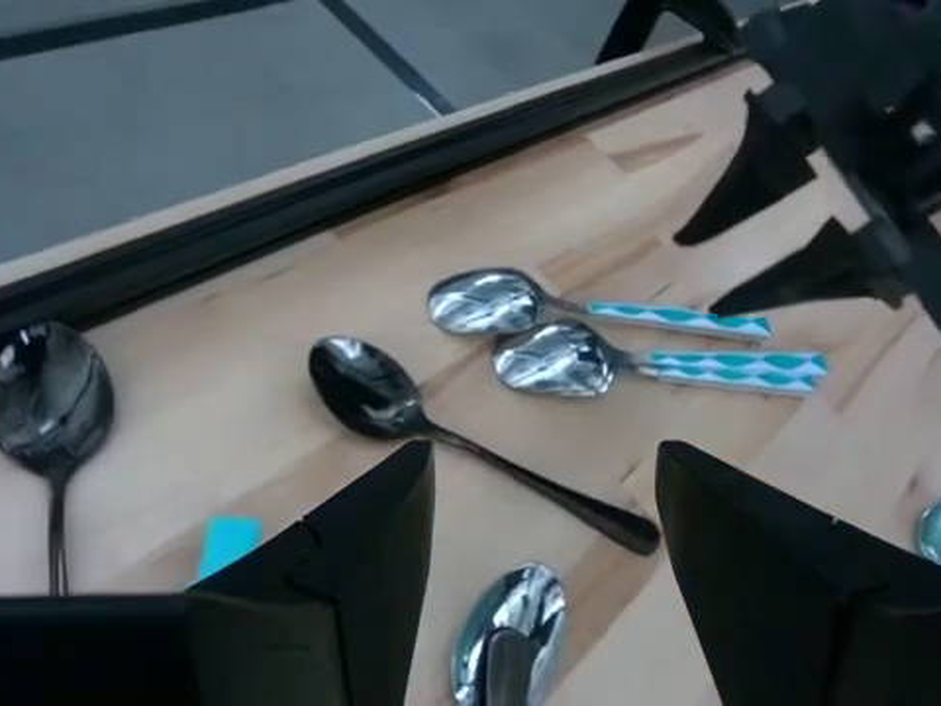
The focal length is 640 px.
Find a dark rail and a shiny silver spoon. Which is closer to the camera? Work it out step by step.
Dark rail: at (247, 216), depth ≈ 28.7 cm
Shiny silver spoon: at (512, 626), depth ≈ 22.9 cm
Depths: 22.9 < 28.7
Answer: shiny silver spoon
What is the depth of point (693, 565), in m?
0.09
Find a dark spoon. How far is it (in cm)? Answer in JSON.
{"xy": [395, 401], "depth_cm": 26.4}
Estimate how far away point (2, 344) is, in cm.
23.0
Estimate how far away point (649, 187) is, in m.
0.42
